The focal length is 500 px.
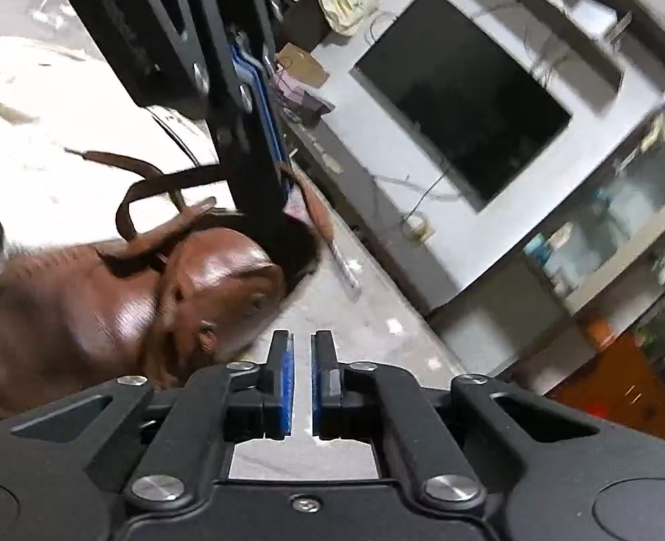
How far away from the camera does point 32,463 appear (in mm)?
55

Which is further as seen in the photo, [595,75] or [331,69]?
[331,69]

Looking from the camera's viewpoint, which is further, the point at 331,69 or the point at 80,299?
the point at 331,69

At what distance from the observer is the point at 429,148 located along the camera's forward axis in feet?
7.966

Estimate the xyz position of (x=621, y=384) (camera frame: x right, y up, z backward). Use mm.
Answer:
(1373, -572, -2041)

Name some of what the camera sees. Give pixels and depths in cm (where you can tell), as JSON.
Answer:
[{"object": "shoe", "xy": [105, 311]}, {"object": "white cloth bag", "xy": [25, 110], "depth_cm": 29.1}]

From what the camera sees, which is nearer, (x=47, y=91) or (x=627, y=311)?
(x=47, y=91)

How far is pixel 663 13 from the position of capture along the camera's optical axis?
1.647 metres

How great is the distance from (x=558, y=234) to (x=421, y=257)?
0.658 meters

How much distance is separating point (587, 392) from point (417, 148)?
1.493 metres

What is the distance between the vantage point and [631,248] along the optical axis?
1.705m

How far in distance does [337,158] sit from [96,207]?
2161 millimetres

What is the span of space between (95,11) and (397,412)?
112mm

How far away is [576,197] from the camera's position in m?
1.839

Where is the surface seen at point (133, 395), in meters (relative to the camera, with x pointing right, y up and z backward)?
(-0.036, -0.023, -0.083)

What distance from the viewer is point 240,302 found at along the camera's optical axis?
0.618 feet

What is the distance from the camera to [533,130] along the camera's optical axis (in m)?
2.179

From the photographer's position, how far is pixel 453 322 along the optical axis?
2392 mm
